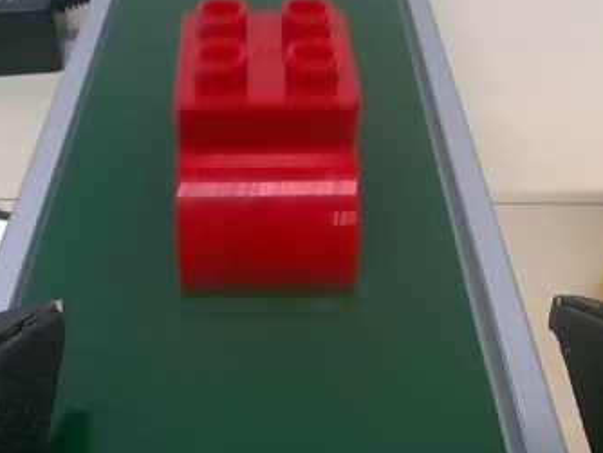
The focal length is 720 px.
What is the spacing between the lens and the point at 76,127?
15.8cm

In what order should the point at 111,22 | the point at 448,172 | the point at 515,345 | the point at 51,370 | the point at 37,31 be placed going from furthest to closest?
the point at 37,31, the point at 111,22, the point at 448,172, the point at 515,345, the point at 51,370

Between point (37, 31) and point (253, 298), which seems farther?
point (37, 31)

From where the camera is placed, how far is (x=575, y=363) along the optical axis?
0.331 feet

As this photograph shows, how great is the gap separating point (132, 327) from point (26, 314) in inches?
1.18

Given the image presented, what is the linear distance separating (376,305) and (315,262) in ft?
0.042

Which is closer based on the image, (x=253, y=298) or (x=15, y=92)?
(x=253, y=298)

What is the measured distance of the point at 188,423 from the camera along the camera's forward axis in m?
0.105

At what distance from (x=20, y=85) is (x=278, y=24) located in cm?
20.4

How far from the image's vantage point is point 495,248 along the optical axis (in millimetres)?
135

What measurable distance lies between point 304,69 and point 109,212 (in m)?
0.048

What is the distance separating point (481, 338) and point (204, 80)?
63 millimetres

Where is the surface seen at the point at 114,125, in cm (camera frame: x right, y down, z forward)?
(-4.2, -2.3, 15.9)

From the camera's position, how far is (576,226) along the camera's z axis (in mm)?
244

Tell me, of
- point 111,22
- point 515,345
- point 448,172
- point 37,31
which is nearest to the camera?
point 515,345

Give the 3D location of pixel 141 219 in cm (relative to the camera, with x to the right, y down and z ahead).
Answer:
(-3.1, -0.1, 13.7)

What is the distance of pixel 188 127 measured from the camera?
4.81 inches

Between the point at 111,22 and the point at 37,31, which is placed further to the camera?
the point at 37,31

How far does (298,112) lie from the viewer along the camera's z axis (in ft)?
0.396

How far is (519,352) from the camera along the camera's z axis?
11.8cm

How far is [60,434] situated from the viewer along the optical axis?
102mm

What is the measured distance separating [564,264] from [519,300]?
0.371 feet

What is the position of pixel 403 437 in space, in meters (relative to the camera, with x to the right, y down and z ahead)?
(0.015, 0.031, 0.105)
